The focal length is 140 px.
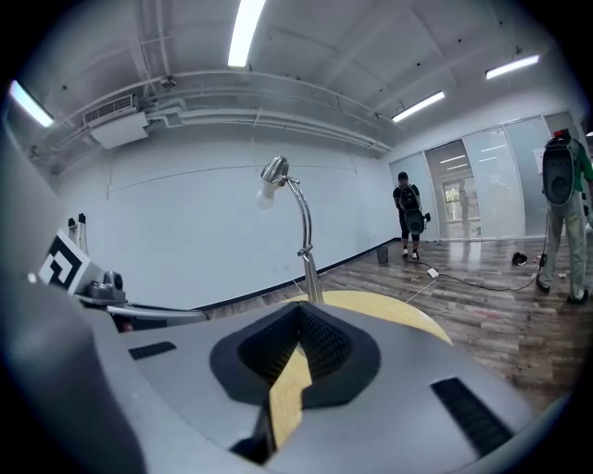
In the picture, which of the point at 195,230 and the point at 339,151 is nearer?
the point at 195,230

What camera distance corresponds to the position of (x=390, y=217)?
3.734 meters

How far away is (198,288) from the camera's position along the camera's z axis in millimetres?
1811

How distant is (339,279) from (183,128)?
152.49 inches

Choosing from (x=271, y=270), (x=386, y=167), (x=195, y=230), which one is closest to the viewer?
(x=195, y=230)

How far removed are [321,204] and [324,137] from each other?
5.761 feet

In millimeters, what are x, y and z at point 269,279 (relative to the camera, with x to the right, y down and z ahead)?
(-472, 772, 2273)

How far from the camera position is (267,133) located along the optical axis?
2382 mm

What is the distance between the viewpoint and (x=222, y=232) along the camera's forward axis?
6.624 ft

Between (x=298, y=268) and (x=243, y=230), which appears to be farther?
(x=298, y=268)

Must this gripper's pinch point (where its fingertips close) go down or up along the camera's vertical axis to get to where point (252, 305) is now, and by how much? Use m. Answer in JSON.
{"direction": "down", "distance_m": 1.014}

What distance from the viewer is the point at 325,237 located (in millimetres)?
2780

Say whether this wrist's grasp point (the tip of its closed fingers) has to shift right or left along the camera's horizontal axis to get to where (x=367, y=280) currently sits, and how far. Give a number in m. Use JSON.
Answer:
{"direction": "right", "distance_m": 1.077}

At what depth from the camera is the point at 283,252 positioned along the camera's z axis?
2.407 metres

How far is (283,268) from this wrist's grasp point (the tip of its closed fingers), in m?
2.360

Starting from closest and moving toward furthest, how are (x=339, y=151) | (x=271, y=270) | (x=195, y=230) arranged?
(x=195, y=230)
(x=271, y=270)
(x=339, y=151)

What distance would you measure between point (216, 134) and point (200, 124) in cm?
41.1

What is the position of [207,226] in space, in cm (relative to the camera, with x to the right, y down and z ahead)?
(-137.6, -10.9, 192.6)

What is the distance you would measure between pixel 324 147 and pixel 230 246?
292.5 centimetres

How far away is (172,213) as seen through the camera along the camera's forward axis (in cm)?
170.8

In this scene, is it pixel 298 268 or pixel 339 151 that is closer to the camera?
pixel 298 268

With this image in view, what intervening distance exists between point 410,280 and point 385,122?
4357 millimetres

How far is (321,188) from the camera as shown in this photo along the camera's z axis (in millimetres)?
2816

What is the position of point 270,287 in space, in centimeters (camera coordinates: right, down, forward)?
(-45.9, 91.7, 226.3)

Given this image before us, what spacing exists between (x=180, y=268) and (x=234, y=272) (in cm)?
85.5

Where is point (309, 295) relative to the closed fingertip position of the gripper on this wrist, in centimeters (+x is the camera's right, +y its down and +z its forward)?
(3.7, 9.4, 20.7)

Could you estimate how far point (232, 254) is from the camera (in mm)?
2060
